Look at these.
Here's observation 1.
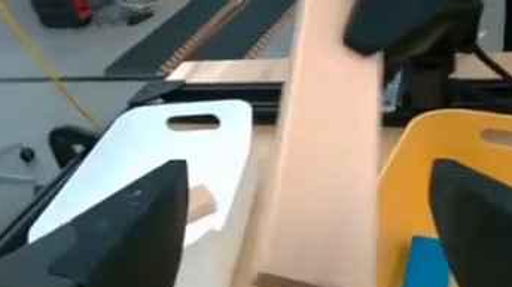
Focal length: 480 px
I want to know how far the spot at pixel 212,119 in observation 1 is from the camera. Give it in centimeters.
Estimated at 49.6 cm.
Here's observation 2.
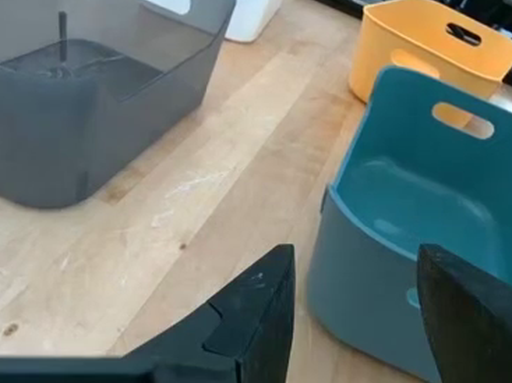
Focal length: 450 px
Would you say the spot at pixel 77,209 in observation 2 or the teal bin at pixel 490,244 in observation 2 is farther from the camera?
The teal bin at pixel 490,244 in observation 2 is further away.
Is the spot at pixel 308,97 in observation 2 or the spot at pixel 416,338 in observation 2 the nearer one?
Pretty sure it's the spot at pixel 416,338 in observation 2.
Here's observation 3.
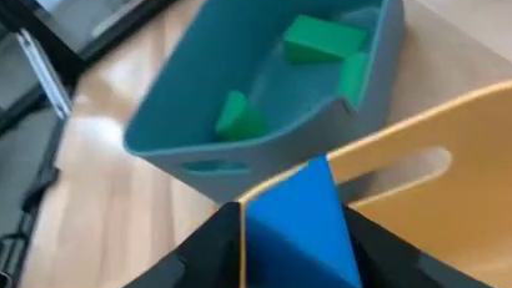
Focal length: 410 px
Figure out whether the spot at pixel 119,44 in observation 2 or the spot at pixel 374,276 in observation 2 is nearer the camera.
The nearer one is the spot at pixel 374,276 in observation 2.
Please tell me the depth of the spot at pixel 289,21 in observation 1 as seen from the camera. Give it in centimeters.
The depth is 303.9 cm.
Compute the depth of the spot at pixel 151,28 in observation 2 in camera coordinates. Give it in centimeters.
I'd say 36.2 cm.
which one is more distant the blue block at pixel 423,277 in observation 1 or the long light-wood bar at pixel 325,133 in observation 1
I'd go with the blue block.
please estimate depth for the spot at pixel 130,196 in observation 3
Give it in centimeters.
About 34.6 cm from the camera.
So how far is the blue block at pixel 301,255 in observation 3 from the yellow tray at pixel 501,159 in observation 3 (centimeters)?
Around 9.8 cm, point to point.
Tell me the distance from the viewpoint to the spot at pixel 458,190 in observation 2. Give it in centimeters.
Its depth is about 34.2 cm.
